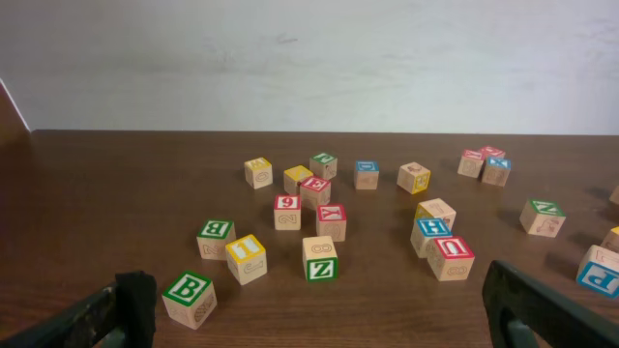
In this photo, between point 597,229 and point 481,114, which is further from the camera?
point 481,114

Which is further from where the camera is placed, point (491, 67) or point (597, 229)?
point (491, 67)

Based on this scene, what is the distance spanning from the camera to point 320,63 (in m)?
0.56

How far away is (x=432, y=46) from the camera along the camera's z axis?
54.4 cm

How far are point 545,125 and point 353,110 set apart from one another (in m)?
0.38

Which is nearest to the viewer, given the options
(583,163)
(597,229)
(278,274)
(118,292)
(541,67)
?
(118,292)

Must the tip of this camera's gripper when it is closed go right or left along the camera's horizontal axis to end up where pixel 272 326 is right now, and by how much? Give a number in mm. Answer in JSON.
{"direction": "left", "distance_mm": 31}

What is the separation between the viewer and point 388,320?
0.27 m

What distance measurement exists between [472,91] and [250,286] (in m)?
0.53

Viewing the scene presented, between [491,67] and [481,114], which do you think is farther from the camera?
[481,114]

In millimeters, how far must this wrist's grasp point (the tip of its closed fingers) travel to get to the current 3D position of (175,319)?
224

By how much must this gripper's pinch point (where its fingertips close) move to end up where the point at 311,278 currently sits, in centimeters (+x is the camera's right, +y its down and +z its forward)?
(0.3, 6.7, 21.0)

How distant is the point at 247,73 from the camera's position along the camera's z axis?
0.57 metres

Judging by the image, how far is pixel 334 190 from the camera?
0.45m

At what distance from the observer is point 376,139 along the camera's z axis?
60.0 centimetres

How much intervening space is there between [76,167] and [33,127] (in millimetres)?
240

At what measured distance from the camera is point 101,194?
1.426ft

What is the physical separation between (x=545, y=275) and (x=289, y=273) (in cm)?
26.0

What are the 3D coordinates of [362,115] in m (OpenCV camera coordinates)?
(0.101, -0.115, 0.609)

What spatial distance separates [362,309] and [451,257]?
9.8 centimetres

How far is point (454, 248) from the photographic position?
12.02 inches

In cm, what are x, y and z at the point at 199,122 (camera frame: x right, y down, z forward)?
(-21.7, -10.4, 61.7)

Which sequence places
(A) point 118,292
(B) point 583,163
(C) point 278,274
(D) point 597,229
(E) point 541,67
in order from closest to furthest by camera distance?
(A) point 118,292 < (C) point 278,274 < (D) point 597,229 < (B) point 583,163 < (E) point 541,67

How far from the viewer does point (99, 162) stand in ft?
1.68

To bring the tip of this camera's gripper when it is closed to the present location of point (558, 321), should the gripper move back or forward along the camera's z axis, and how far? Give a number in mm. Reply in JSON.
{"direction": "back", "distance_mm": 31}

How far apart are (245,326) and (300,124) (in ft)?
1.38

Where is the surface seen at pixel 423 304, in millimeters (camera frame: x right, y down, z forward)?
(104, 119, 287)
